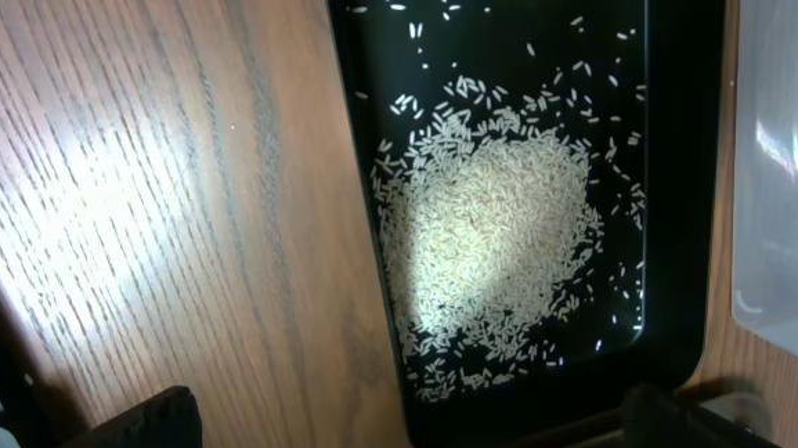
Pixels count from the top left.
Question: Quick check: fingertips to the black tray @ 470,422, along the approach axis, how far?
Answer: Looks like 13.6 centimetres.

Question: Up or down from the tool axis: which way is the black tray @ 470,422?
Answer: Move the gripper down.

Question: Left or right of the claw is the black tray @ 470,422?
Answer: Pretty sure it's right.

